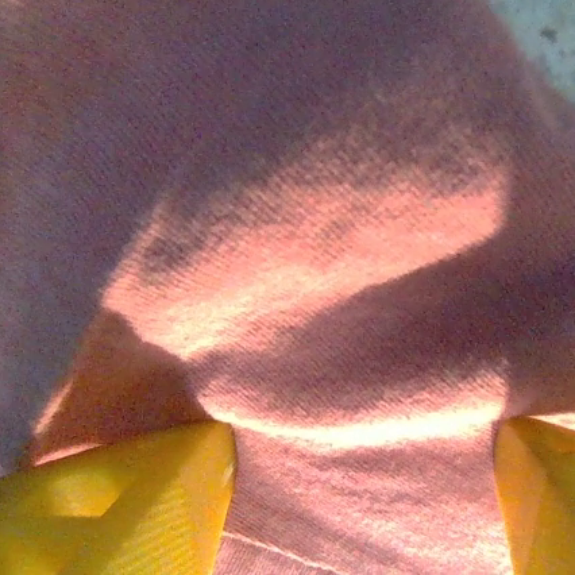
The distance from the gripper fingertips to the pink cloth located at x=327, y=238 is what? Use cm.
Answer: 4.5 cm.
